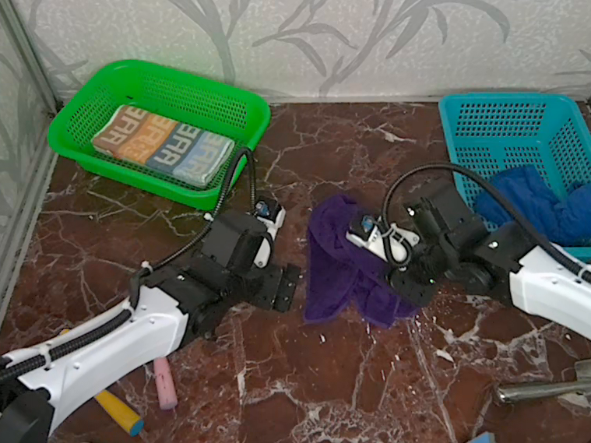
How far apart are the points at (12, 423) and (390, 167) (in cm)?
83.4
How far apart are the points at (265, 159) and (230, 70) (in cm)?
21.9
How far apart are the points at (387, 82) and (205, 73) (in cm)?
39.5
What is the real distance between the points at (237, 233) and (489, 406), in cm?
48.0
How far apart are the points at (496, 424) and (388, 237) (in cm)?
34.0
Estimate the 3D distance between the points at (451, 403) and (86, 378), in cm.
56.9
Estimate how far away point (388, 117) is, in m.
1.223
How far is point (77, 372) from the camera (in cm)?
48.0
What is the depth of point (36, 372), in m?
0.461
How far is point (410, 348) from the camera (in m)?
0.897
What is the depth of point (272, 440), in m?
0.815
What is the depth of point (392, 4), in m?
1.107
